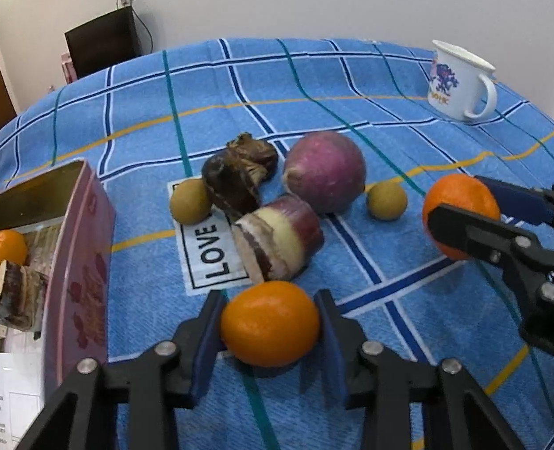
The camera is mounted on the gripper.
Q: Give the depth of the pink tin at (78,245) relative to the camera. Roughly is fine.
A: 11 cm
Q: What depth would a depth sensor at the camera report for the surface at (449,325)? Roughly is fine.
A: 12 cm
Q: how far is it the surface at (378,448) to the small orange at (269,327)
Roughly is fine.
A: 6 cm
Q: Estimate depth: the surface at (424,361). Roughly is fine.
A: 10 cm
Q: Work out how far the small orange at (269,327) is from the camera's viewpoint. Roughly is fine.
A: 9 cm
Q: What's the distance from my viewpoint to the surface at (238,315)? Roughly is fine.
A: 9 cm
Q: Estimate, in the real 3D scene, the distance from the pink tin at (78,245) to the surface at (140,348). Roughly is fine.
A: 6 cm
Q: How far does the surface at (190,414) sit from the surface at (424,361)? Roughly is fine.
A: 11 cm
